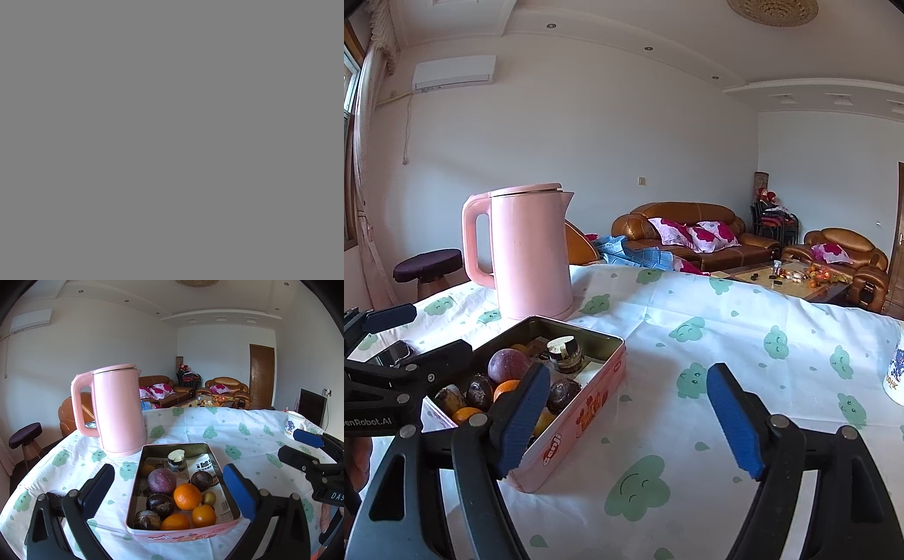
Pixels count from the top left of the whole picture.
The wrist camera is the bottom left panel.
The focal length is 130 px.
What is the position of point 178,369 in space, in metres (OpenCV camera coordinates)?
(0.361, -2.081, 4.376)

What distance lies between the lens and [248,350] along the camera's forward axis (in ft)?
10.147

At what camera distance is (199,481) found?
21.6 cm

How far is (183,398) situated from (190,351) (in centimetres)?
226.9

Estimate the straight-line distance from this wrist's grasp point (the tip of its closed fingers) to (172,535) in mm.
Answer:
92

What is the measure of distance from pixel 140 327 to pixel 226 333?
9.177 ft

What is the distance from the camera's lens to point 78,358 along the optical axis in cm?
170.7

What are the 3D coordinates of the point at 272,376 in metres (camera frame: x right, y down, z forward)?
(3.351, -1.625, 3.007)

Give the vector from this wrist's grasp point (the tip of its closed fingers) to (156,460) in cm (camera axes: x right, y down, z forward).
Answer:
(-2.8, 4.3, 17.5)

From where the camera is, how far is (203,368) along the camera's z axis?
4090 mm

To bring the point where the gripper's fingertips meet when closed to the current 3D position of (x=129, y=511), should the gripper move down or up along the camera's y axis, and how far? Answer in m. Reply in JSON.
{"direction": "down", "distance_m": 0.075}

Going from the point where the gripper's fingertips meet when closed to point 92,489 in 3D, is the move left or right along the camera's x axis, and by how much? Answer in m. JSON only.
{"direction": "left", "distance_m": 0.048}

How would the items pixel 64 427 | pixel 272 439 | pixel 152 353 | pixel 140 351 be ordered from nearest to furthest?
pixel 272 439
pixel 64 427
pixel 140 351
pixel 152 353

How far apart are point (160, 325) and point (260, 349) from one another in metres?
3.296

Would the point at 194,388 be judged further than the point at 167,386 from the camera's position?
Yes

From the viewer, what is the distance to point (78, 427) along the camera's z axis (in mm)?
275

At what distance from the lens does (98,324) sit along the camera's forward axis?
176.1 cm

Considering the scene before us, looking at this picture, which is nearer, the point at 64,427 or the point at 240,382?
the point at 64,427

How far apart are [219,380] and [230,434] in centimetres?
381.7

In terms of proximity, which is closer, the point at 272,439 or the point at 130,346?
the point at 272,439

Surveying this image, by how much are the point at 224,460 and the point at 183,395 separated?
9.876 ft

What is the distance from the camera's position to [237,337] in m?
3.101

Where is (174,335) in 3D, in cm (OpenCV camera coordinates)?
(23.6, -333.7, 396.4)

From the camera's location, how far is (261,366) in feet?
10.170

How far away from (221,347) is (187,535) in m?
4.717

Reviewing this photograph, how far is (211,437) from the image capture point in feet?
1.342

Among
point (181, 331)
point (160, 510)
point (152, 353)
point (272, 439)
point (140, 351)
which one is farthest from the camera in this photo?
point (181, 331)
